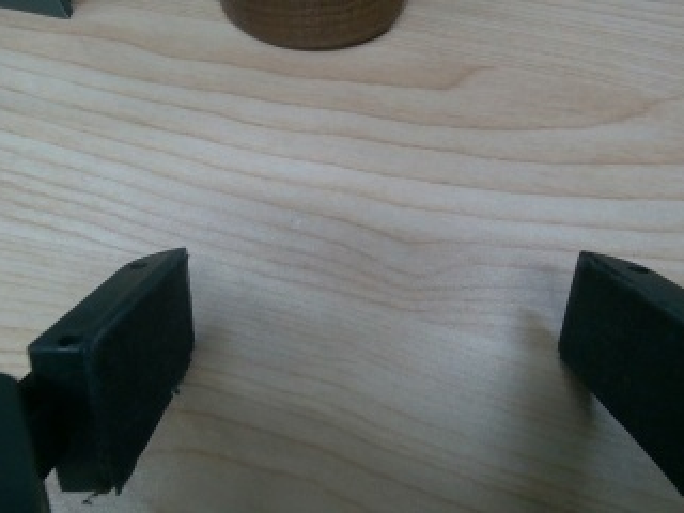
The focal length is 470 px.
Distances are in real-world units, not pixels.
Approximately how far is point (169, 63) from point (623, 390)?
0.473 ft

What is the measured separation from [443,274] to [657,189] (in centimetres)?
6.3

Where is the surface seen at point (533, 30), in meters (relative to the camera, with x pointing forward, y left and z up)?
(0.150, -0.062, 0.073)

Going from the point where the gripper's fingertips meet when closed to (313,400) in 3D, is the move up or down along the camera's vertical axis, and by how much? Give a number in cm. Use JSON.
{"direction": "down", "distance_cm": 2.3}

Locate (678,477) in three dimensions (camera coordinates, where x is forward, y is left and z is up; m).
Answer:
(0.065, -0.047, -0.031)

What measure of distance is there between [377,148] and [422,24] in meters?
0.05

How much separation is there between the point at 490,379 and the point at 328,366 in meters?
0.03

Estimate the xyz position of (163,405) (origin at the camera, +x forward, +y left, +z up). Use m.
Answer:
(0.076, 0.029, -0.025)

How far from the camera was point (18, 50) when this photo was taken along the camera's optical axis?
144 millimetres

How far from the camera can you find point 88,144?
0.13 metres

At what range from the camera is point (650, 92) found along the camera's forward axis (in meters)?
0.14

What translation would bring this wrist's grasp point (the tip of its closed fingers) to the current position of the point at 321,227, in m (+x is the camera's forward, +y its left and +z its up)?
(0.003, 0.011, 0.014)

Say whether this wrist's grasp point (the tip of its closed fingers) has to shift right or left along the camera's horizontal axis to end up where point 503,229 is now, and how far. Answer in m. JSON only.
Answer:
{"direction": "right", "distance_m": 0.034}

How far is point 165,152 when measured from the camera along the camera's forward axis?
0.13 meters

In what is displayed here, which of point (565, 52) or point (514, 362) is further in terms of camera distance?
point (565, 52)

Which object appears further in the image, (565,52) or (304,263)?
(565,52)

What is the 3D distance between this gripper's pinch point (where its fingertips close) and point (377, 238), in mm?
11

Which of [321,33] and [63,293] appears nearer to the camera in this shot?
[63,293]

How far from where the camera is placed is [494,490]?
0.09 m

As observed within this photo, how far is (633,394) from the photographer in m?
0.07

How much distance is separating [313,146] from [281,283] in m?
0.04

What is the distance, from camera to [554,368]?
0.328 ft

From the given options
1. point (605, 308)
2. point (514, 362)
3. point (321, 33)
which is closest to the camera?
point (605, 308)

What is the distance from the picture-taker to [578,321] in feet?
0.28

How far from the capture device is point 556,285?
4.28 inches

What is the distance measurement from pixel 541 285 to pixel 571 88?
6.7 centimetres

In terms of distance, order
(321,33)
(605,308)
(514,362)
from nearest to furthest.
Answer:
(605,308), (514,362), (321,33)
